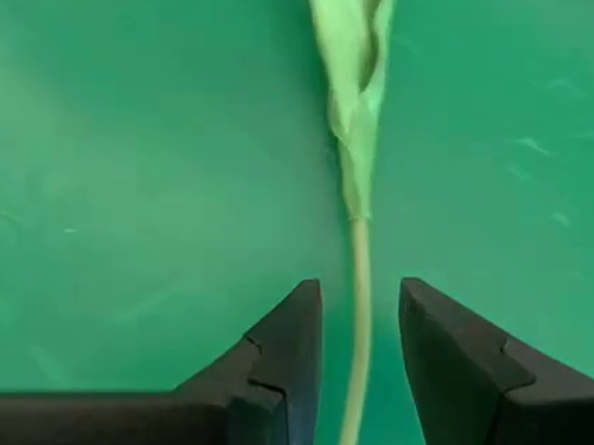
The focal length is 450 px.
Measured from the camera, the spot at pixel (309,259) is 143 millimetres away.
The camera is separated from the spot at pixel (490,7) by 163 millimetres.
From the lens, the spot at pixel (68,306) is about 139 millimetres away.
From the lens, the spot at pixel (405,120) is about 154 millimetres away.
